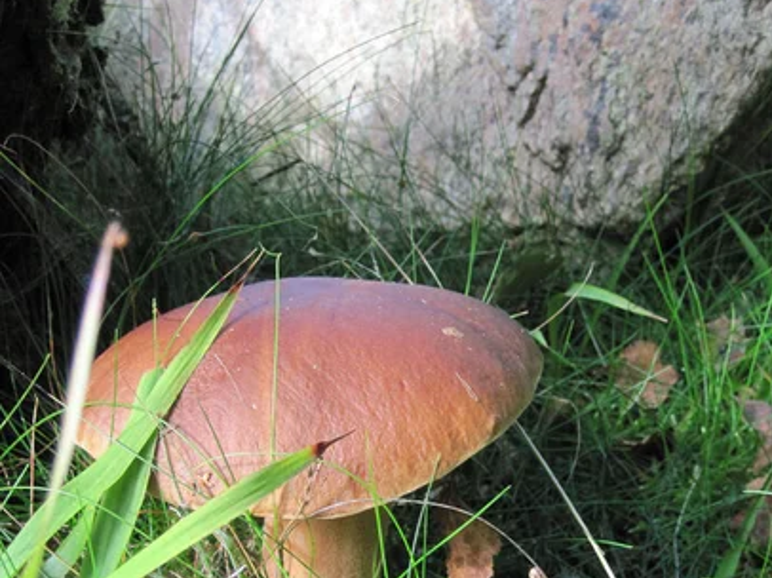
What distance separates the mushroom at (318,392) from the camera?
The depth is 49.4 cm.
How far is the mushroom stem at (322,573) from where the picture was taken?
The mushroom stem at (322,573) sits about 57.2 cm away.
